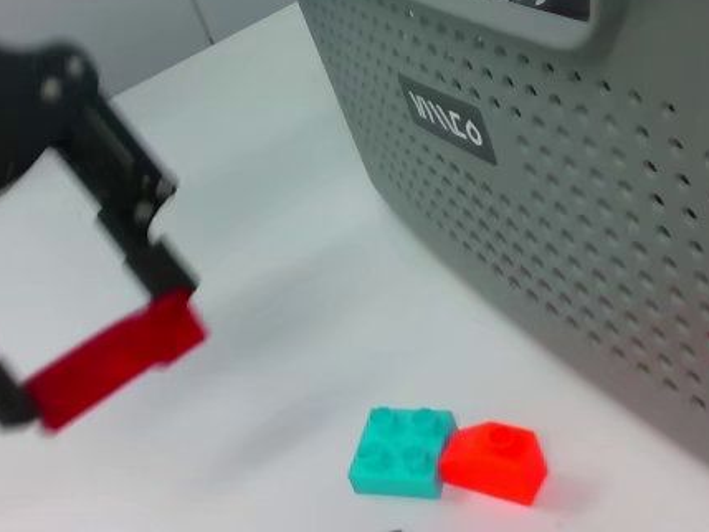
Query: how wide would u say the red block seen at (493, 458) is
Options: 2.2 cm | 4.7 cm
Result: 2.2 cm
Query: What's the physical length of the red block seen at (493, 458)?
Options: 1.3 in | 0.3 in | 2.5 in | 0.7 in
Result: 1.3 in
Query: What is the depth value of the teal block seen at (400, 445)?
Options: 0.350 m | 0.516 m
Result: 0.350 m
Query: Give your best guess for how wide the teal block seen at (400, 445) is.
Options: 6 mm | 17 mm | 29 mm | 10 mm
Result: 29 mm
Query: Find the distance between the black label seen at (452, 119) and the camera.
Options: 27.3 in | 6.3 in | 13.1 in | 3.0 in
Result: 13.1 in
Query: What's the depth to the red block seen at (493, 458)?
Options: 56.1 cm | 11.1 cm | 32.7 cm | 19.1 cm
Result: 32.7 cm
